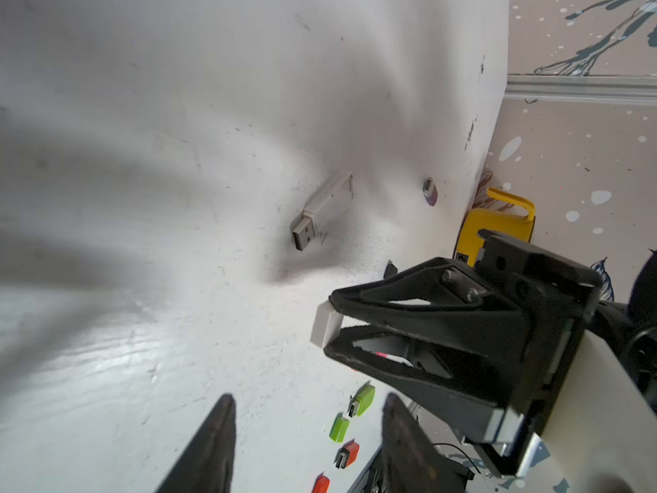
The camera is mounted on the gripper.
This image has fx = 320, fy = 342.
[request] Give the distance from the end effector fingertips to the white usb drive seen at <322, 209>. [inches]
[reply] Estimated at 3.8 inches.
